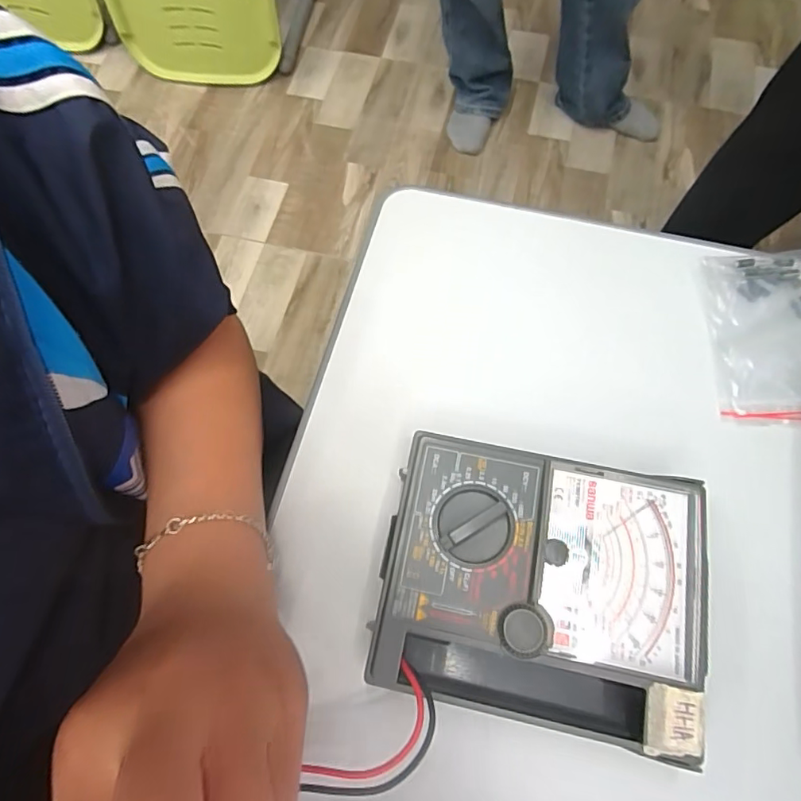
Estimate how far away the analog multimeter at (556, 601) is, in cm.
25.7
